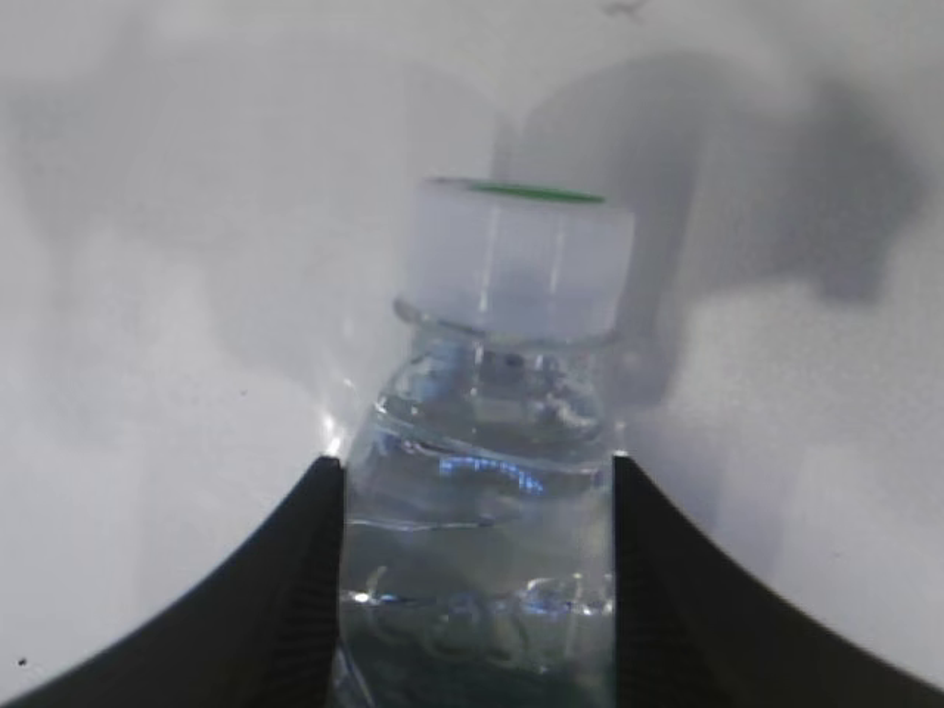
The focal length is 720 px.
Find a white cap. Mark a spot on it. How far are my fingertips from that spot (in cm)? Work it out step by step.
Where the fingertips would meet: pixel (467, 476), depth: about 12.1 cm
White cap: pixel (516, 255), depth: about 13.2 cm
Ahead = object depth - fingertip depth = 13.2 - 12.1 = 1.1 cm
Right of the fingertips: about 0.9 cm
Down from the fingertips: about -3.8 cm
Distance = sqrt(ahead^2 + right^2 + down^2) = sqrt(1.1^2 + 0.9^2 + (-3.8)^2) = 4.1 cm
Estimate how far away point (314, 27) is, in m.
0.122
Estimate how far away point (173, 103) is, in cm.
13.0
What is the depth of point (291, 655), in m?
0.077
